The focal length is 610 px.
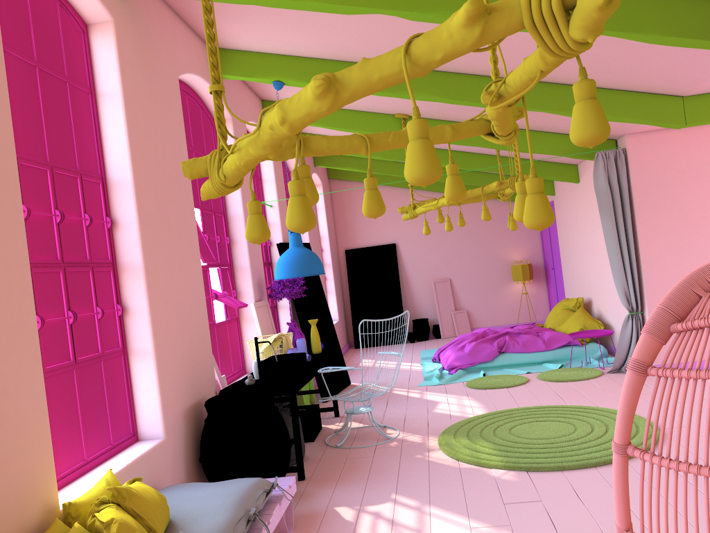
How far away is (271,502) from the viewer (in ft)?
12.6

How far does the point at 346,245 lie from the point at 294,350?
7.98m

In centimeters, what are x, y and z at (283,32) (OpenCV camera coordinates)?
(-64, -216, 553)

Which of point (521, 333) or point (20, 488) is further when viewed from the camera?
point (521, 333)

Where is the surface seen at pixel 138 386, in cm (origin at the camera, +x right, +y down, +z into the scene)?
(-149, 78, 423)

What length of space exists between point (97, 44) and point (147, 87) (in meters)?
0.48

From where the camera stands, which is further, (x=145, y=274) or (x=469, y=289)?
(x=469, y=289)

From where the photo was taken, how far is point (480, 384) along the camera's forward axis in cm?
799

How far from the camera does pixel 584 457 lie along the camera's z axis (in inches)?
186

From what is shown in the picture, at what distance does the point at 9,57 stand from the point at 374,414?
17.0ft

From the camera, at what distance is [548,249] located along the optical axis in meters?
12.9

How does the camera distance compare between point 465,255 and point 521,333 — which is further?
point 465,255

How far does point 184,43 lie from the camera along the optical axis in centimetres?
552

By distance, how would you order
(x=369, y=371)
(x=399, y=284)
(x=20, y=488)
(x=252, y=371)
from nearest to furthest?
1. (x=20, y=488)
2. (x=252, y=371)
3. (x=369, y=371)
4. (x=399, y=284)

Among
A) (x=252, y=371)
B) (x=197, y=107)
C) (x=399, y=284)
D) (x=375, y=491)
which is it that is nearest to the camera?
(x=375, y=491)

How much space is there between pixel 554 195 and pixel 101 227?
935 cm

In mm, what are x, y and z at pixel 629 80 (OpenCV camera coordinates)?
(2476, -1734, 5538)

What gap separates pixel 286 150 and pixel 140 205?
6.77 ft

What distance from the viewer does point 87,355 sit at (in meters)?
3.76

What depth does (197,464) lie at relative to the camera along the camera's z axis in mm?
4678

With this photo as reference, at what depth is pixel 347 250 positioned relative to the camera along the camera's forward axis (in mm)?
13841

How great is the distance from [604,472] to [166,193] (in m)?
3.88

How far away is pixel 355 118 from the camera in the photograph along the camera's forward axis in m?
8.13
